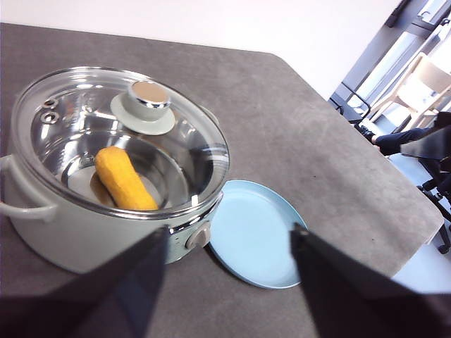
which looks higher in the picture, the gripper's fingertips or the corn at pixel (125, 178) the corn at pixel (125, 178)
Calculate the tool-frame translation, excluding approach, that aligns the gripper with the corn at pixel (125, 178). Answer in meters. left: 0.126 meters and down: 0.073 meters
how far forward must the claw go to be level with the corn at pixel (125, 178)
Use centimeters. approximately 24.0 centimeters
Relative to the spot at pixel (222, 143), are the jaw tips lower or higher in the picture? lower
